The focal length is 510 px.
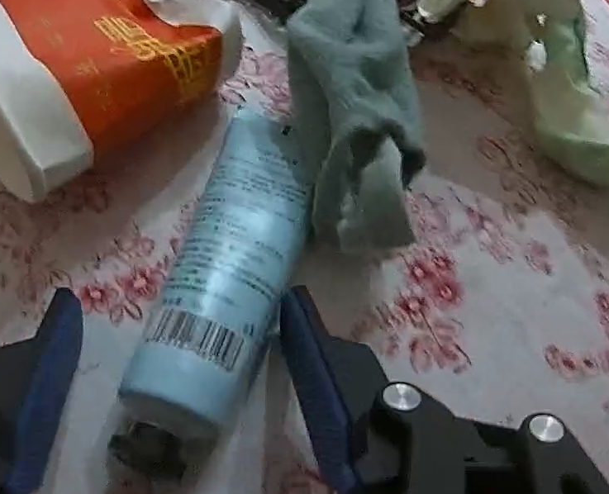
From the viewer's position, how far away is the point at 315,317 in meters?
0.108

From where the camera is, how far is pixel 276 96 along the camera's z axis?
0.177 metres

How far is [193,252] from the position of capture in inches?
4.61

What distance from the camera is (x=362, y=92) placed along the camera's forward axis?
0.140 meters

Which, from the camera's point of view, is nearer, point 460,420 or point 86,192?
point 460,420

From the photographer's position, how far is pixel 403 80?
0.151m

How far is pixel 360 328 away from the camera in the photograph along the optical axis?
138 mm

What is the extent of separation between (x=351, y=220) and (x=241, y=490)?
0.070 meters

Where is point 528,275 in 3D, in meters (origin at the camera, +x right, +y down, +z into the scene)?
(0.077, 0.011, 0.162)

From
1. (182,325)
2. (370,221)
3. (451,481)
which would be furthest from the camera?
(370,221)

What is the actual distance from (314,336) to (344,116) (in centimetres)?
5.9

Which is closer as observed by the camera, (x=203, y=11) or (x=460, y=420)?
(x=460, y=420)

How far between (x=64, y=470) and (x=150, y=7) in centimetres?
14.0

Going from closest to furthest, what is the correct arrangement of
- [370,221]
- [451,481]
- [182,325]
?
[451,481]
[182,325]
[370,221]

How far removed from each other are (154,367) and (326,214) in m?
0.057

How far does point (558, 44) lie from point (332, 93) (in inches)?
5.30

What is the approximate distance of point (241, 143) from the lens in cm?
13.7

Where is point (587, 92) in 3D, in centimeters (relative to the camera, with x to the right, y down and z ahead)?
(13.1, -6.2, 19.7)

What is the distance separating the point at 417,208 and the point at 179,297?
8.8cm

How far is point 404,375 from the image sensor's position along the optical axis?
0.134 metres

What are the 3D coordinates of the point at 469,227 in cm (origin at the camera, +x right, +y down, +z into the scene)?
(5.6, -0.5, 16.6)

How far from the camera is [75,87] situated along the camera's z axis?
0.361ft

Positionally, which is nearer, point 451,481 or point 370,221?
point 451,481
